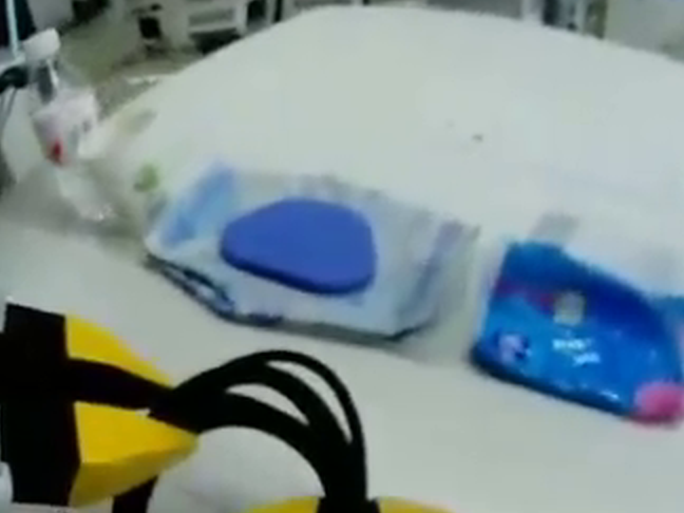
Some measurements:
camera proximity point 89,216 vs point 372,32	point 89,216
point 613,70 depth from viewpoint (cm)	57.0
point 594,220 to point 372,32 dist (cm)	57.5
